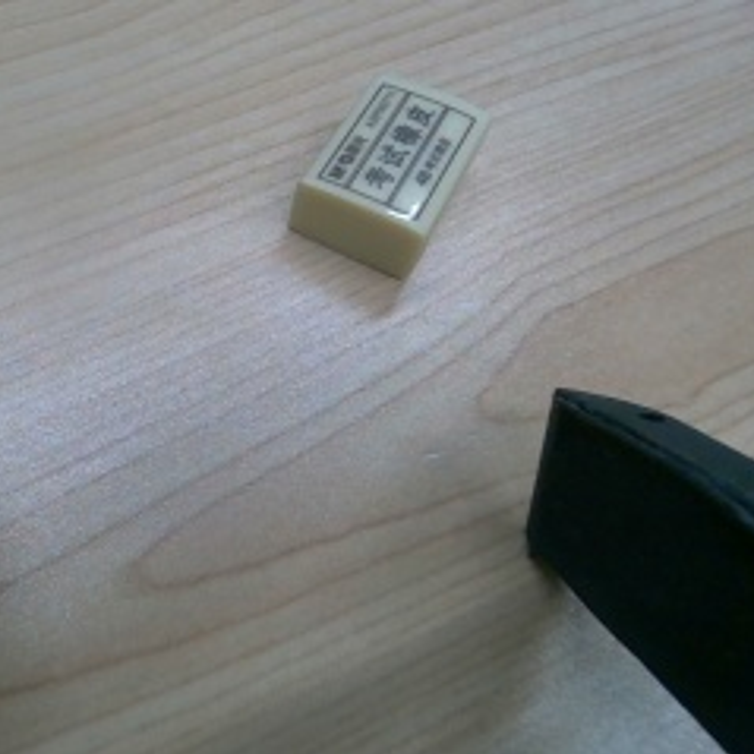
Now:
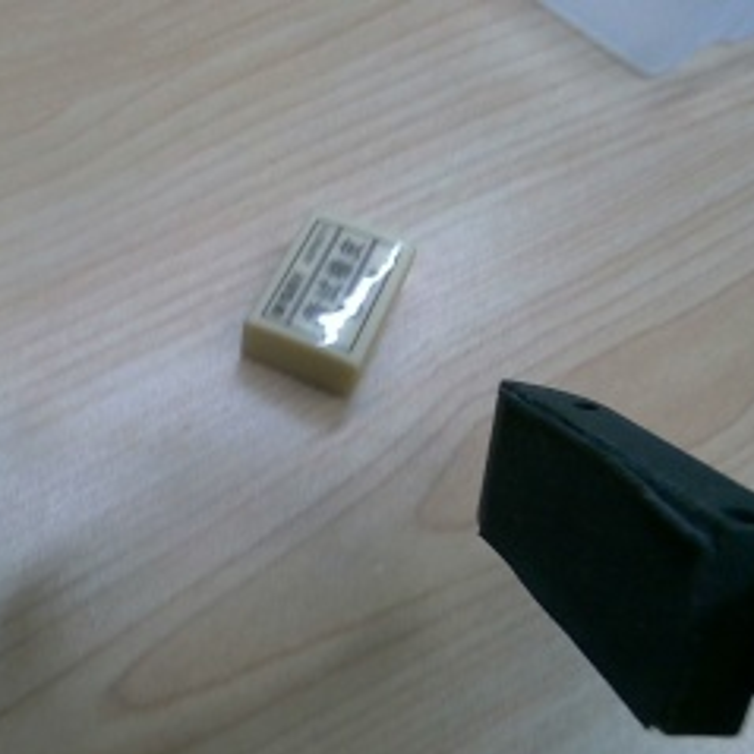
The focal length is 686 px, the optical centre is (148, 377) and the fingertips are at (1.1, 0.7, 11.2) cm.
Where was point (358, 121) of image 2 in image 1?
out of view
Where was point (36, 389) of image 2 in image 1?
[59, 251]
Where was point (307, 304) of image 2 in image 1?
[369, 168]
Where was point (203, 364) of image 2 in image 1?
[246, 234]
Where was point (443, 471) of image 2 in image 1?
[507, 361]
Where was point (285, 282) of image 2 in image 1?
[345, 144]
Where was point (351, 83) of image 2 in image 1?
out of view
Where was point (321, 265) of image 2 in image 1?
[386, 130]
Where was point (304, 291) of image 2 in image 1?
[366, 155]
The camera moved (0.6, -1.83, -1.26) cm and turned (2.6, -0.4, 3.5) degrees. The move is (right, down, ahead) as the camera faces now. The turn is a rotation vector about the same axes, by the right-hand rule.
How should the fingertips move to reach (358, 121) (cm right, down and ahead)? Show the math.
Match in image 1: out of view, so can't triangulate
Depth by eye ≈ 17.0 cm
Right of the camera = (x - centre x) × depth / focal length = (358 - 148) × 17.0 / 686 = 5.2 cm
Down from the camera = (y - centre y) × depth / focal length = (121 - 377) × 17.0 / 686 = -6.3 cm
From the fingertips = (right, down, depth) - fingertips = (5.2, -6.3, 17.0) - (1.1, 0.7, 11.2) = (4.1, -7.0, 5.8) cm
Is that point where the fingertips would close? no
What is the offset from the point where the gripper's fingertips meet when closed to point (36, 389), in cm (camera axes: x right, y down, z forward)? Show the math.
Match in image 1: (59, 251)
Lens distortion: small
Corrected for the turn = (59, 251) rotated by (-2.6, 0.4, -3.5) degrees = (58, 288)
Parallax in y = 288 - 389 = -101 px
Pixels from centre = 288 - 377 = -89 px
Depth = (focal length × move down - pixels from centre × move ahead) / parallax = (686 × (-1.83) - (-89) × (-1.26)) / (-101) = (-1255.38 - 112.14) / (-101) = -1367.52 / (-101) = 13.5 cm
Right of the camera = (x - centre x) × depth / focal length = (36 - 148) × 13.5 / 686 = -2.2 cm
Down from the camera = (y - centre y) × depth / focal length = (389 - 377) × 13.5 / 686 = 0.2 cm
From the fingertips = (right, down, depth) - fingertips = (-2.2, 0.2, 13.5) - (1.1, 0.7, 11.2) = (-3.3, -0.5, 2.3) cm
Is that point where the fingertips would close? no
